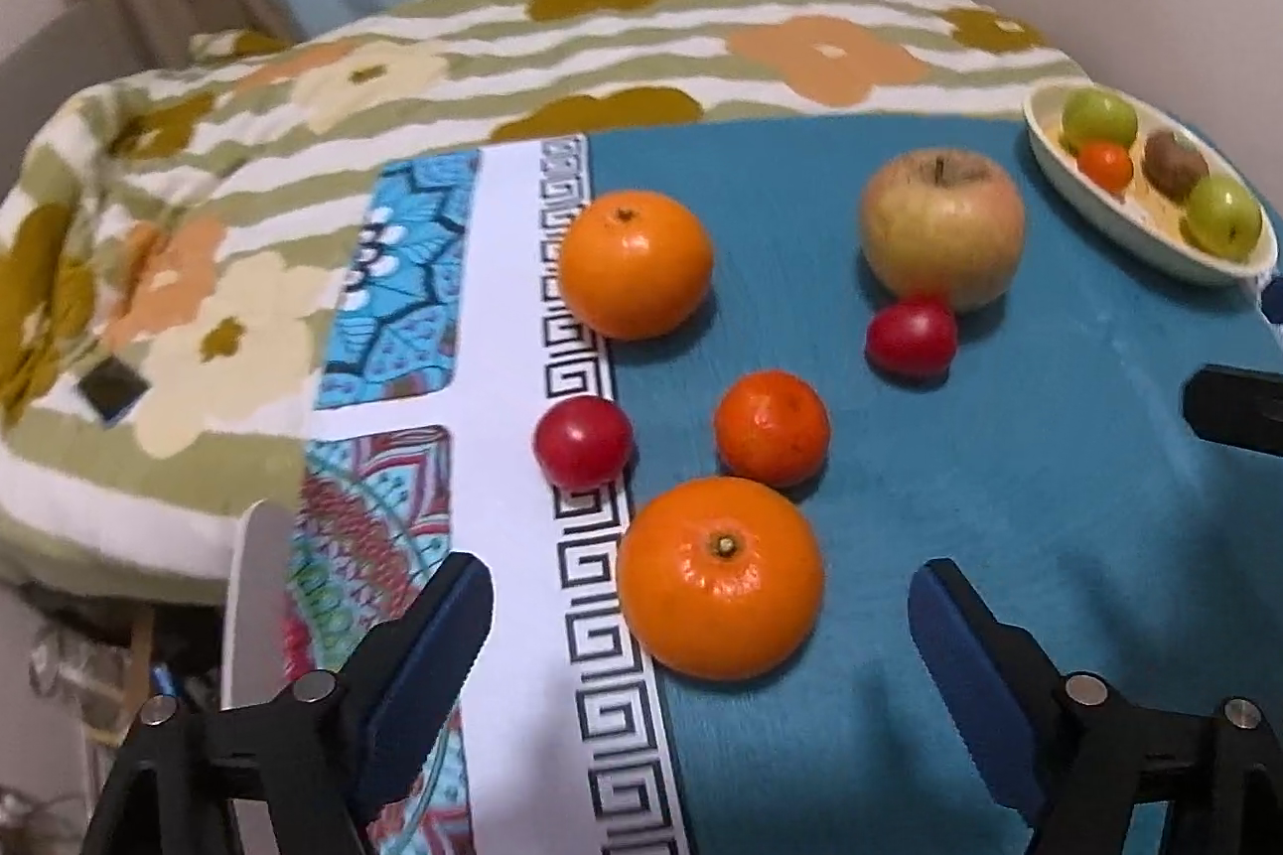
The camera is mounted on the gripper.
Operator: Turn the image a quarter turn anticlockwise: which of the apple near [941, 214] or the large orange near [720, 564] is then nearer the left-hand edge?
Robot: the apple
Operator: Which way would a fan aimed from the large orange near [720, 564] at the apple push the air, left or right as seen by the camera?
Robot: right
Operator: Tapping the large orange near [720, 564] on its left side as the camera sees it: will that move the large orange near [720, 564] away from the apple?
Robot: no
